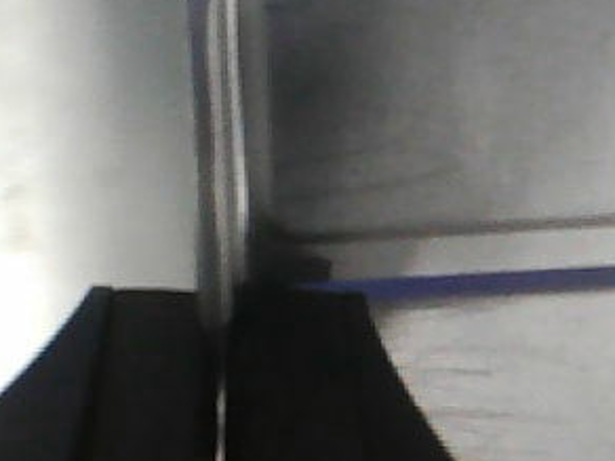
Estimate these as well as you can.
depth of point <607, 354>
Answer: approximately 157 millimetres
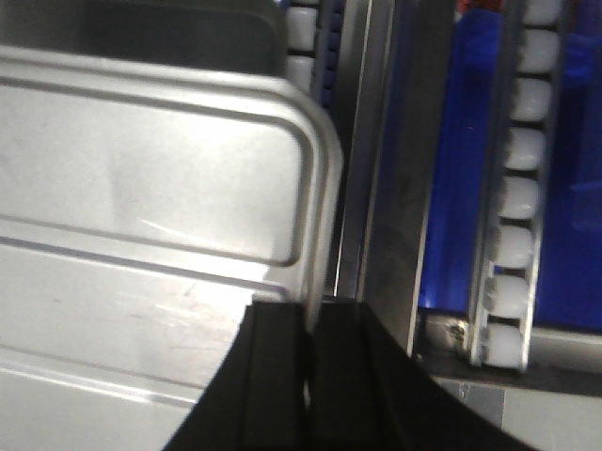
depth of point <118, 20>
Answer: approximately 342 millimetres
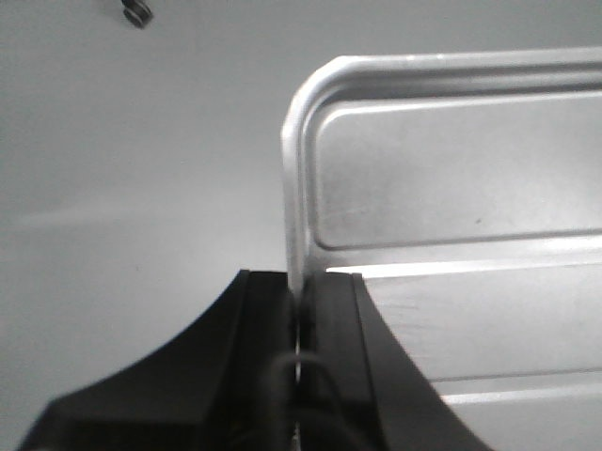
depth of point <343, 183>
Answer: approximately 127 millimetres
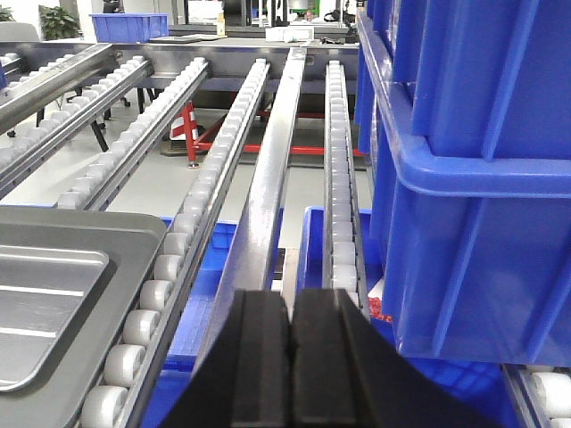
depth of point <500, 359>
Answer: approximately 309 millimetres
